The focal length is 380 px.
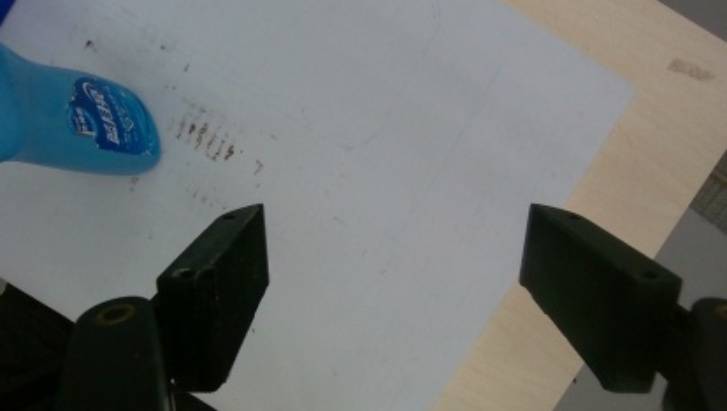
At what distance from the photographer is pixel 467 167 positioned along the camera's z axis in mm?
380

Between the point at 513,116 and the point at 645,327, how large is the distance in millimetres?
342

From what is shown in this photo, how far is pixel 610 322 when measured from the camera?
73 millimetres

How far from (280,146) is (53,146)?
0.590 ft

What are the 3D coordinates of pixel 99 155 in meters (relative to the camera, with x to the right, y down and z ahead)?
(-0.208, -0.039, 0.297)

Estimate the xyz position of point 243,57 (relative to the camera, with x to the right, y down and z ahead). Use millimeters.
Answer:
(-120, -148, 378)

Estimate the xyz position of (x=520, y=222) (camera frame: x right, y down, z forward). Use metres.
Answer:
(0.157, 0.017, 0.381)

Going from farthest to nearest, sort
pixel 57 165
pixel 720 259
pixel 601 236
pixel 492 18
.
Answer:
pixel 720 259 → pixel 492 18 → pixel 57 165 → pixel 601 236

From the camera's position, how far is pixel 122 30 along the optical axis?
379 mm

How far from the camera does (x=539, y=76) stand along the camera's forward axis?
1.234ft

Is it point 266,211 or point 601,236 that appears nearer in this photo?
point 601,236

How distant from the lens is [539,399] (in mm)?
401

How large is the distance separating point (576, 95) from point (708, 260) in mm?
943

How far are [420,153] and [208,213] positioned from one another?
0.729 ft

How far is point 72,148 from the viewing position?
0.890ft

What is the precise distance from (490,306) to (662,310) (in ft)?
1.105

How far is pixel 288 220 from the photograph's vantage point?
0.384 metres

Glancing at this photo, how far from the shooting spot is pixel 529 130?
0.378 meters

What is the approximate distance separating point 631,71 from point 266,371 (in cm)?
47.6

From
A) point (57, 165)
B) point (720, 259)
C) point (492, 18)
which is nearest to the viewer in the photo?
point (57, 165)

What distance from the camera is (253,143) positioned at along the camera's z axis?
0.382 metres

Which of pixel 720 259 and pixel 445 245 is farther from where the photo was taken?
pixel 720 259
